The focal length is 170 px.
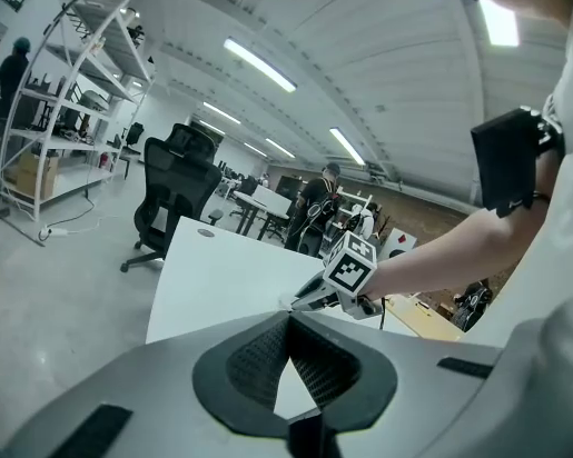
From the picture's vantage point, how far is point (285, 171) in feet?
18.39

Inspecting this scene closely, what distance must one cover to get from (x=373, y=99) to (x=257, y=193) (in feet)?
7.39

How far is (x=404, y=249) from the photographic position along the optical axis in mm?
2820

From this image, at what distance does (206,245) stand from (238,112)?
5.53 metres

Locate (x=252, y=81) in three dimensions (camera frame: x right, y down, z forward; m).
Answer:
(-0.706, -3.045, 2.781)

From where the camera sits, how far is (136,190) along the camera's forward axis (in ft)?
8.00

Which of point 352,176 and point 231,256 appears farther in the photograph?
point 352,176

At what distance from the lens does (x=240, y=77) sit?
2.72m

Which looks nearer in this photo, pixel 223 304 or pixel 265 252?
pixel 223 304

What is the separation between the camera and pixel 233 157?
5369mm

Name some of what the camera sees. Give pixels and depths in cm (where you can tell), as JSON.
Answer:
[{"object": "table", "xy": [216, 272], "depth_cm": 34.4}, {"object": "wire shelf", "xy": [71, 95]}]

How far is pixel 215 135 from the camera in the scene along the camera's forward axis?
4.94m

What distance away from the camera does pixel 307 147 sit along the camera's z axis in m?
4.84

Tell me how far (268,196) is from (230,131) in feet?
13.23

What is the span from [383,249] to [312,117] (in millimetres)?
3192

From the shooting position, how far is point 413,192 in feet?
10.74

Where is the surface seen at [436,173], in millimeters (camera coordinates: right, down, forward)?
(2949, -1091, 2576)

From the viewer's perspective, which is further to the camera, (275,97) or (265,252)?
(275,97)
